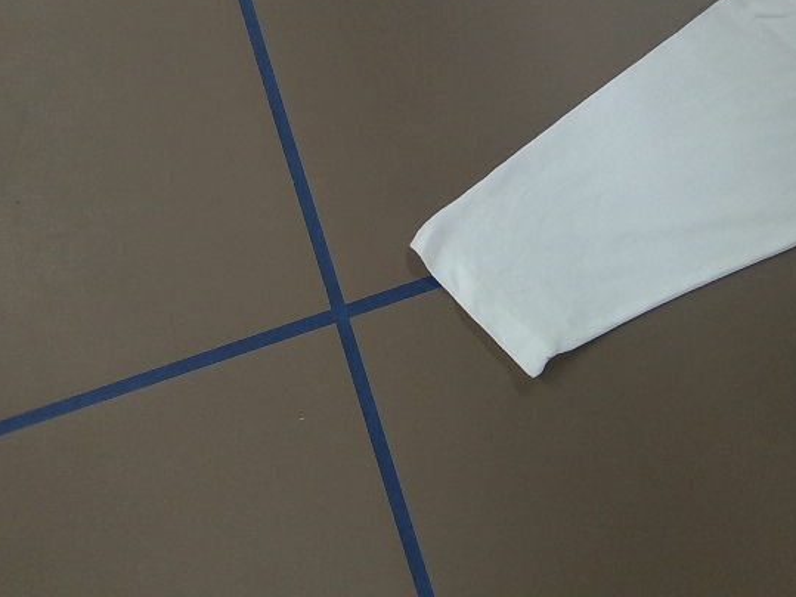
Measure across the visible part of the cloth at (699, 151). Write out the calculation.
Real span: about 16.2 cm
Edge pixels: (637, 64), (773, 253)
Span in the image = sqrt((773 - 637)^2 + (253 - 64)^2) = 233 px
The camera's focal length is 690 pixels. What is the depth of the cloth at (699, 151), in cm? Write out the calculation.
Distance = focal length * real span / span in the image = 690 * 16.2 / 233 = 48.0 cm
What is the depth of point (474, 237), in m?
0.483
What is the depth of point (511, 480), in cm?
44.8
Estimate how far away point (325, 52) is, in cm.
52.5
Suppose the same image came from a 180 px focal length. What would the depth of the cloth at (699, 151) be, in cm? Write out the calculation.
Distance = focal length * real span / span in the image = 180 * 16.2 / 233 = 12.5 cm
